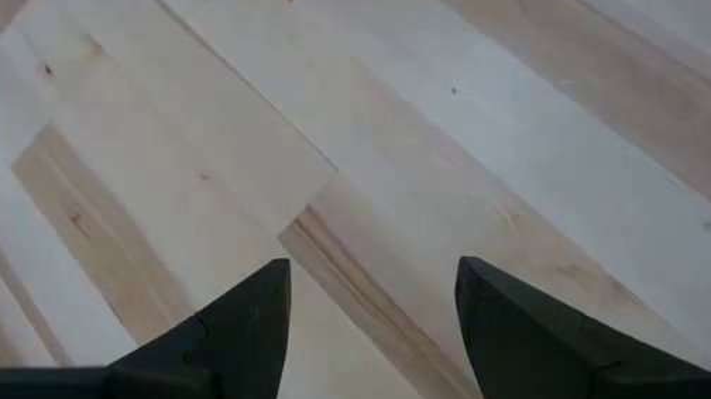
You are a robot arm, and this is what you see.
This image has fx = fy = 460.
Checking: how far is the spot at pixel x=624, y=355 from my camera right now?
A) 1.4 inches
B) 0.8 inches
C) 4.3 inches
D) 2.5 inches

D)

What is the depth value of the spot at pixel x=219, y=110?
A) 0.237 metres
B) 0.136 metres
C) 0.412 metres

A)

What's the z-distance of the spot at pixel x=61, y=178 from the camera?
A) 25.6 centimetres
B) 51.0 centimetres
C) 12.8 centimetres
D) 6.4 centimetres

A)

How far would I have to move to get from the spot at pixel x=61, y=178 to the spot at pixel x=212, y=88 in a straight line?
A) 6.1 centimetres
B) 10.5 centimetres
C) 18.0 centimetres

B)

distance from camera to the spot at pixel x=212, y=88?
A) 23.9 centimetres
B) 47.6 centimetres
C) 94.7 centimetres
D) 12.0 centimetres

A)

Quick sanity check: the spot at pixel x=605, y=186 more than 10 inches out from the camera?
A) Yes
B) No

B)

